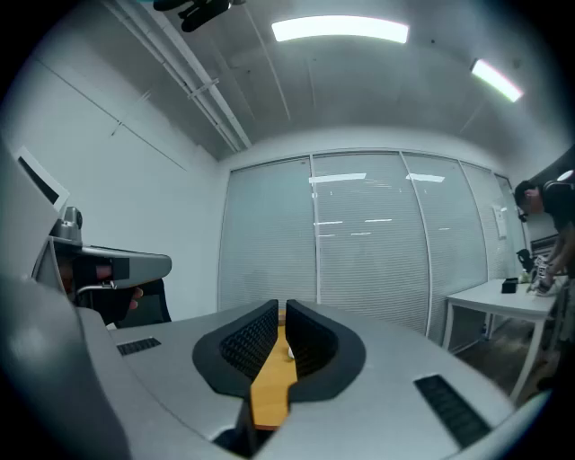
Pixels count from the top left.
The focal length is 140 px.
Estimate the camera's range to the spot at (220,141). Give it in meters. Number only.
1.676
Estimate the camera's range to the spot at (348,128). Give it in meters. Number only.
1.295
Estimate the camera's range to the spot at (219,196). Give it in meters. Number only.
1.499
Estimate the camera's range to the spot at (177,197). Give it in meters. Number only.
1.073
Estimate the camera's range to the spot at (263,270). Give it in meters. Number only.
1.204
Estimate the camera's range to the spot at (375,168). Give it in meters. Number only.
1.132
